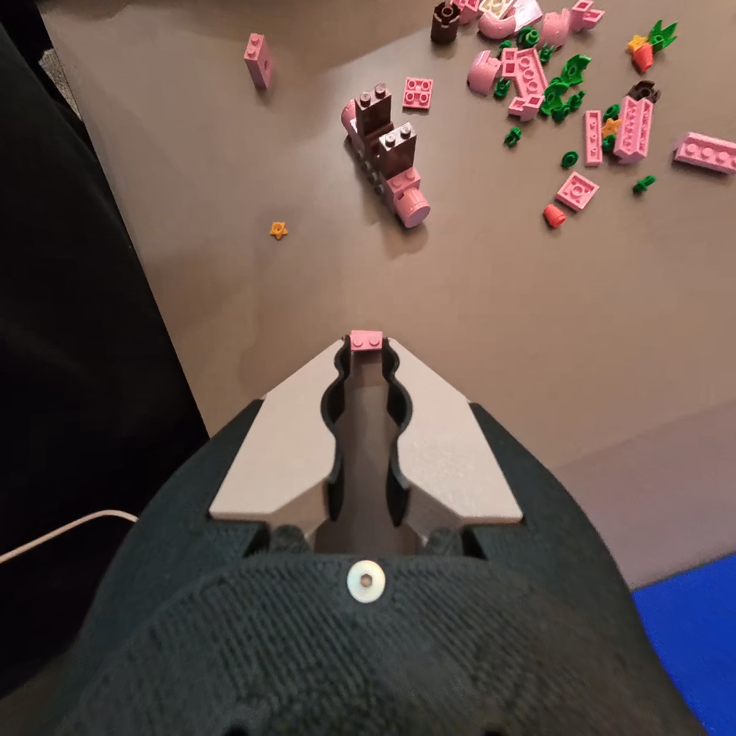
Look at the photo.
Prompt: Compare the depth of the spot at (632, 511) and the spot at (321, 32); which is closer to the camera?
Response: The spot at (632, 511)

Prompt: Need depth of the spot at (11, 449) from the camera. In mm, please.
Response: 112 mm

Prompt: Can you measure the spot at (25, 88) to the spot at (7, 41)? In mm, please.
Response: 26 mm

